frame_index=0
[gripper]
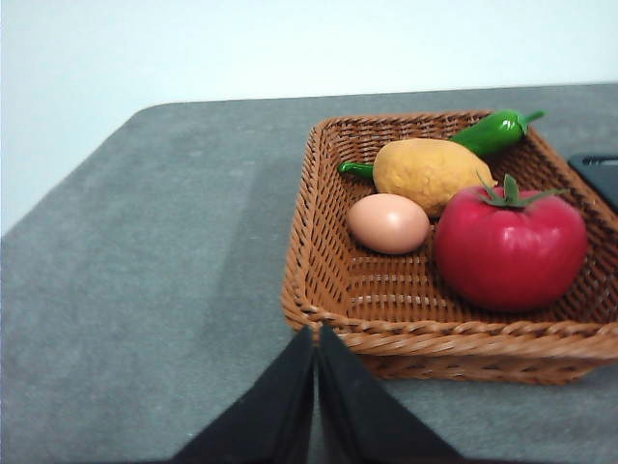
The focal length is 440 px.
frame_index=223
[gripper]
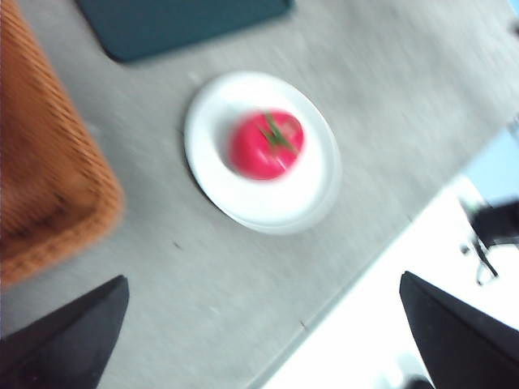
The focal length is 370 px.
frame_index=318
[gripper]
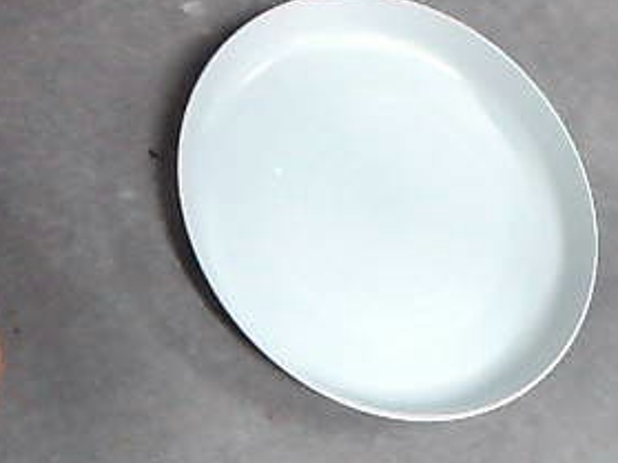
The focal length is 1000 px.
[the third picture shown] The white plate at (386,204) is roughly 187mm across.
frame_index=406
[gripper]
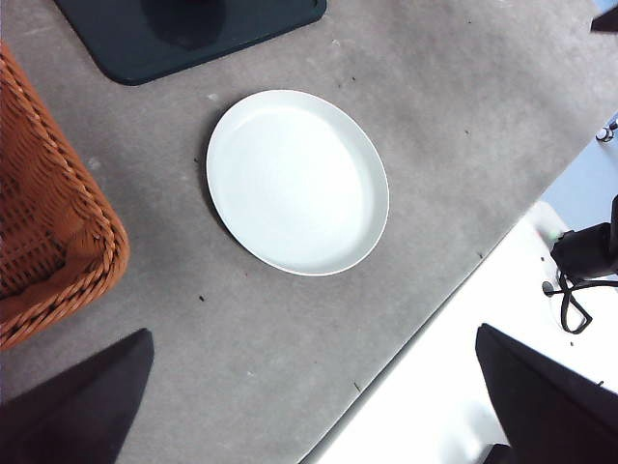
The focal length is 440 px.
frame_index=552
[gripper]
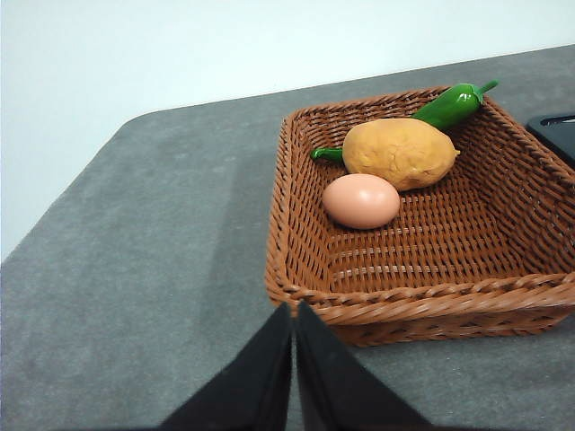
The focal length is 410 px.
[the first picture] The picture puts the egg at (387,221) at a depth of 307mm.
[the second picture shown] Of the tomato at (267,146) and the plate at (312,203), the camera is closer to the tomato.
